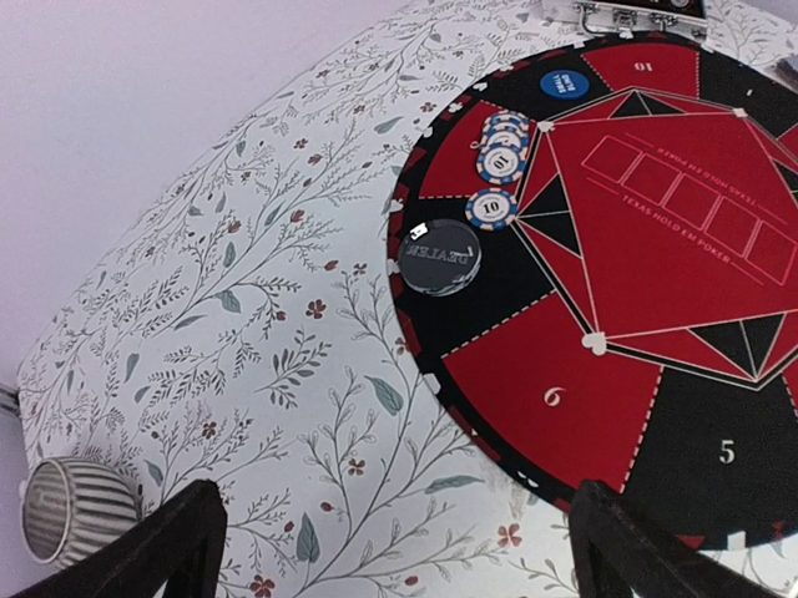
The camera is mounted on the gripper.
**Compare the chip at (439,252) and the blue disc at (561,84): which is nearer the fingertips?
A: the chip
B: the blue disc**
A

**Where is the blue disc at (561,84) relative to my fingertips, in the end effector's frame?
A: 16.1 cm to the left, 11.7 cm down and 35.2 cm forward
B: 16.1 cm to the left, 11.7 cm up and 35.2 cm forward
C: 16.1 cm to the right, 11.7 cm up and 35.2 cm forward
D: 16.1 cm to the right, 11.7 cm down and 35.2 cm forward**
C

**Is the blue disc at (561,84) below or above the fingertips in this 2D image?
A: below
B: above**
B

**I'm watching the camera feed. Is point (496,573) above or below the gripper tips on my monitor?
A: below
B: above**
A

